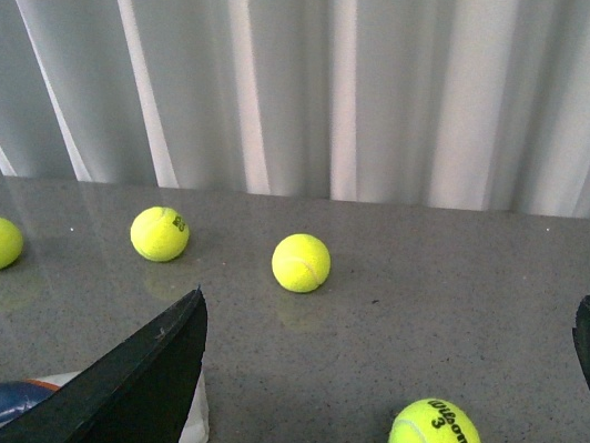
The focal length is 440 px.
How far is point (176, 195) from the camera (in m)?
0.71
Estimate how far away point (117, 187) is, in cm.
72.6
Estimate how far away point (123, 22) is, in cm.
58.6
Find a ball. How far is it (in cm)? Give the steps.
Location: (434, 434)
Endpoints: (390, 433), (477, 433)
Apparent size = 477 - 390 = 87 px
Actual size ≈ 6.2 cm
Distance = focal length · actual size / apparent size = 440 · 6.2 / 87 = 31.4 cm
